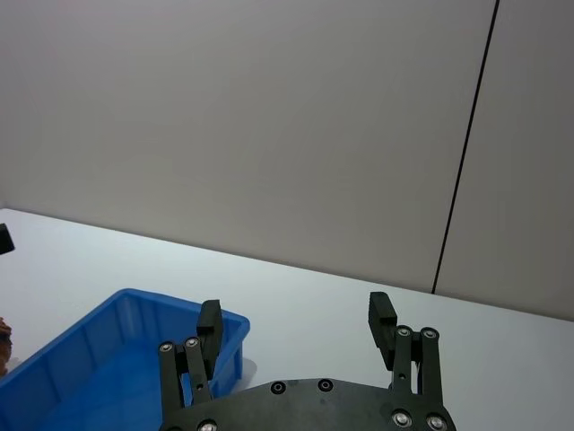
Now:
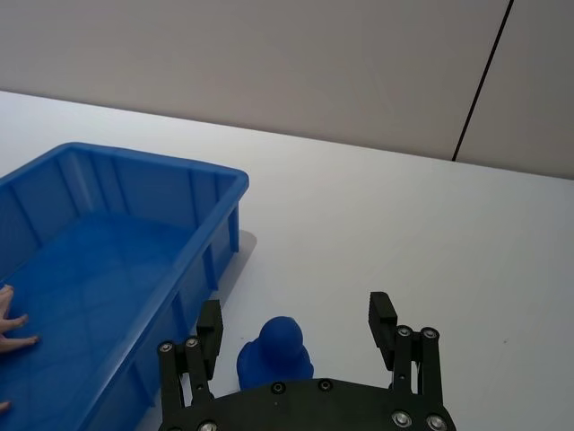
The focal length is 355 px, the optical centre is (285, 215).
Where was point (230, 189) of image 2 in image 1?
[237, 332]
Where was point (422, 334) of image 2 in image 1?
on the gripper
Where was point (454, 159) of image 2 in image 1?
[433, 291]
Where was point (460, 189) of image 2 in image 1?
[432, 322]
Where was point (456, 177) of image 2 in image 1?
[430, 310]
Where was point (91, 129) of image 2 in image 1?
[137, 260]
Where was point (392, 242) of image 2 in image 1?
[367, 373]
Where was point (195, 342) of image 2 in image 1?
on the gripper
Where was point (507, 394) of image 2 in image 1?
out of view
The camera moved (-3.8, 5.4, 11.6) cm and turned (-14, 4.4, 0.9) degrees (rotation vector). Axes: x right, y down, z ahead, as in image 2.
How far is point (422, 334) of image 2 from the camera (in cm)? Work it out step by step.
Match in image 1: it moves with the camera, so can't triangulate
Depth ≈ 14.7 cm
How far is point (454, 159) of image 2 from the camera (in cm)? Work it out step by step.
Match in image 1: (433, 291)
Lens distortion: small
Without the rotation = (433, 291) rotated by (14, -4.4, -0.9) degrees = (400, 200)
Disparity in x = 400 - 454 = -54 px
Pixels from centre = 400 - 285 = 115 px
Depth = (focal length × move right - pixels from centre × move ahead) / disparity = (355 × (-3.8) - 115 × 11.6) / (-54) = (-1349 - 1334) / (-54) = -2683 / (-54) = 49.7 cm
